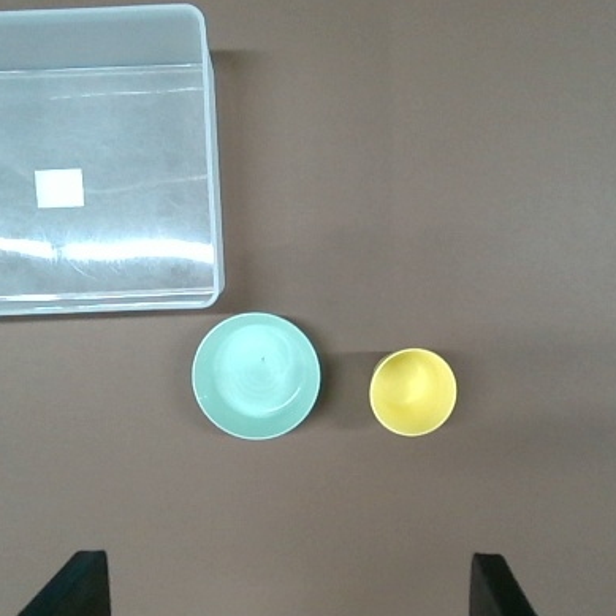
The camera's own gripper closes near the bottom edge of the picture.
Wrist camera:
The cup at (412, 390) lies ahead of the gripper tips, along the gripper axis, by 43.3 centimetres.
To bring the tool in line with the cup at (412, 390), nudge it right.
